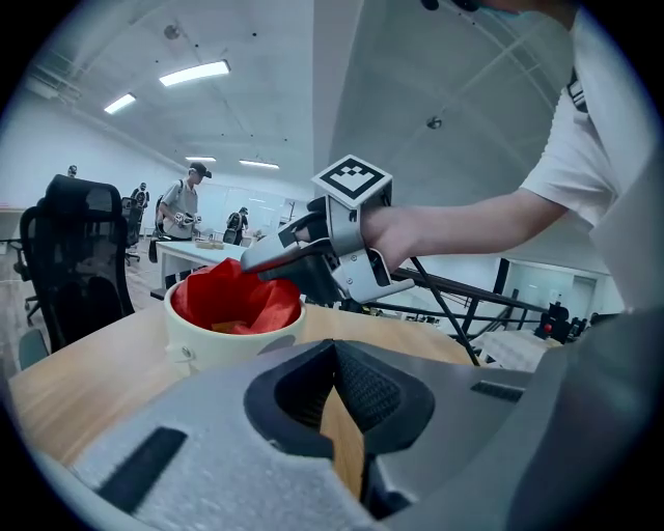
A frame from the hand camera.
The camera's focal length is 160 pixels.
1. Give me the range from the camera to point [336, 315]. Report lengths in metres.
around 0.66 metres
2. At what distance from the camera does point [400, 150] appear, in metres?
around 2.73 metres
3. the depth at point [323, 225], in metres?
around 0.15 metres
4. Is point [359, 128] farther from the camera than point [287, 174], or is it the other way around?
point [287, 174]
